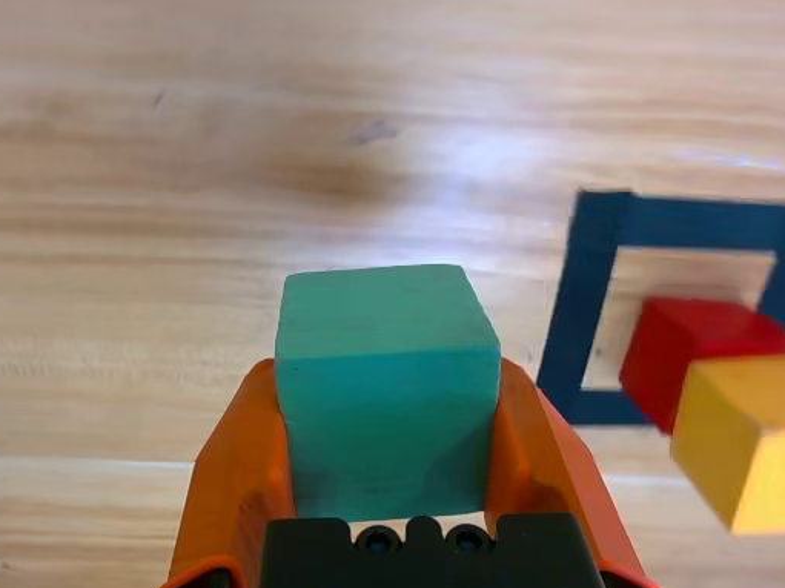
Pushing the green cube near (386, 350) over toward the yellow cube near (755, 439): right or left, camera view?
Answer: Right.
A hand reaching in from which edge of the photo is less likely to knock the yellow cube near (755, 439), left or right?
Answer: Left.
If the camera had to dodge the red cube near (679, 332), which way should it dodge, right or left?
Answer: Left.
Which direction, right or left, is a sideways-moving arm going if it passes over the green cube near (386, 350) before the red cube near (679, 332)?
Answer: Right.
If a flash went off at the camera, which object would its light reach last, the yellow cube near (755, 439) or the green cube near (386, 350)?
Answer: The yellow cube.
